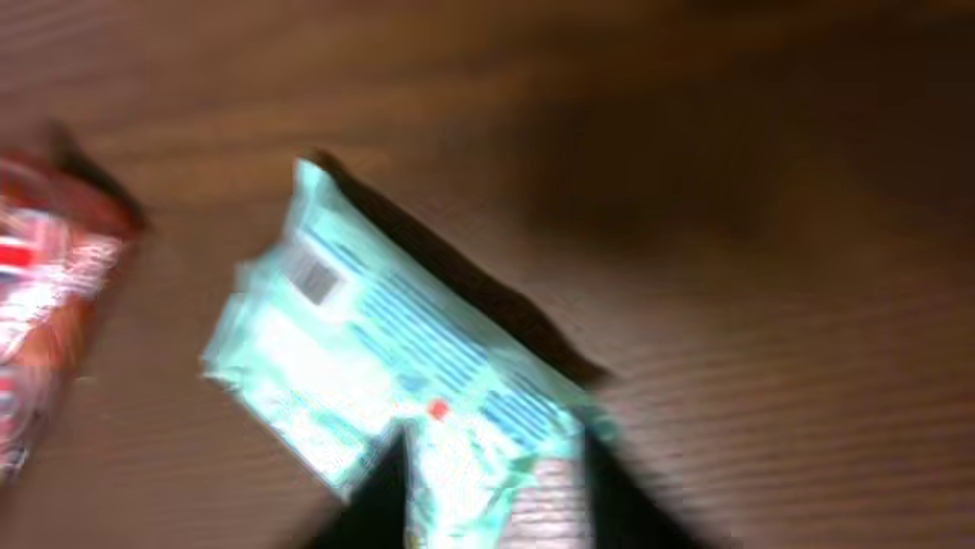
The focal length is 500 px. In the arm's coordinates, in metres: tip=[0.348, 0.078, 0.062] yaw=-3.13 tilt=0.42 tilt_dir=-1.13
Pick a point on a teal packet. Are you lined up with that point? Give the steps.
Teal packet: pixel (354, 351)
Going straight down, the gripper lands at: (516, 382)
Error right in the picture: about -0.052 m
Error up in the picture: about 0.007 m
Picture right, in the arm's axes = (cos(yaw), sin(yaw)) = (cos(-3.13), sin(-3.13)) = (-1.000, -0.012)
Picture up, in the arm's axes = (-sin(yaw), cos(yaw)) = (0.012, -1.000)
Move = error right * picture right + error up * picture up = -0.052 * (-1.000, -0.012) + 0.007 * (0.012, -1.000) = (0.052, -0.006) m
Target = tip + move = (0.348, 0.078) + (0.052, -0.006) = (0.400, 0.072) m
Distance to move = sqrt(0.052^2 + (-0.006)^2) = 0.052 m
Lined up (within 0.02 m)? 0.052 >= 0.02, so no
